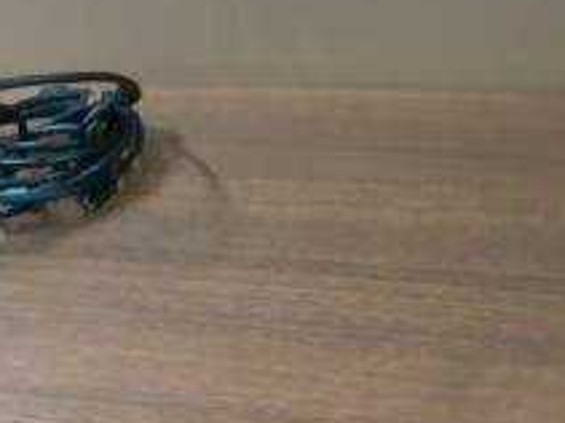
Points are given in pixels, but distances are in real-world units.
distance the point at (341, 287) to the point at (68, 298)	14 cm
sensor-to-point at (456, 373) distance	37 cm
viewer distance to the point at (491, 269)	43 cm
camera range to the point at (236, 298)	43 cm
the point at (68, 298)/the point at (30, 49) closer to camera	The point at (68, 298)
